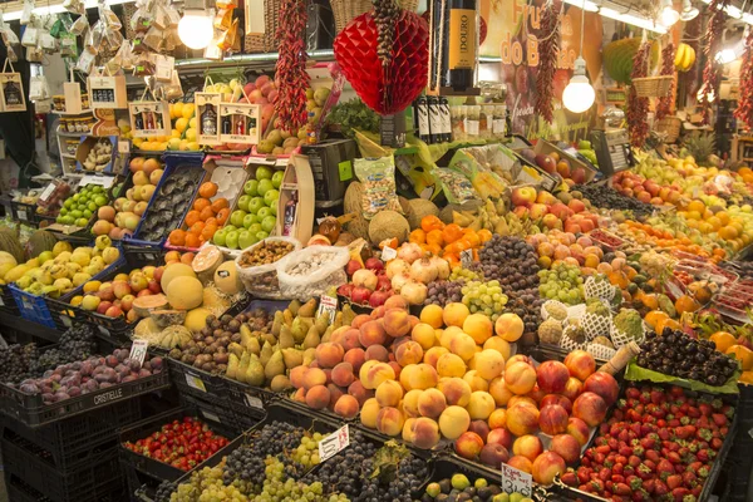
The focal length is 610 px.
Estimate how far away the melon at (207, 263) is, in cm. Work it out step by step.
Opposite edges: (216, 246), (197, 278)
Real size ~ 25.5 cm
Apparent size = sqrt((216 - 197)**2 + (278 - 246)**2) = 37 px
Depth = focal length * real size / apparent size = 610 * 25.5 / 37 = 420.4 cm
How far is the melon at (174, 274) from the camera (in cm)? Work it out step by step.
Opposite edges: (160, 283), (192, 268)
Real size ~ 24.3 cm
Apparent size = sqrt((192 - 160)**2 + (283 - 268)**2) = 35 px
Depth = focal length * real size / apparent size = 610 * 24.3 / 35 = 423.5 cm
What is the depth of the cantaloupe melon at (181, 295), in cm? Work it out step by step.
Opposite edges: (164, 291), (203, 291)
Real size ~ 25.7 cm
Apparent size = 203 - 164 = 39 px
Depth = focal length * real size / apparent size = 610 * 25.7 / 39 = 402.0 cm
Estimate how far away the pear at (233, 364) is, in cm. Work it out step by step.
Opposite edges: (233, 353), (232, 379)
Real size ~ 13.9 cm
Apparent size = sqrt((233 - 232)**2 + (379 - 353)**2) = 26 px
Depth = focal length * real size / apparent size = 610 * 13.9 / 26 = 326.1 cm
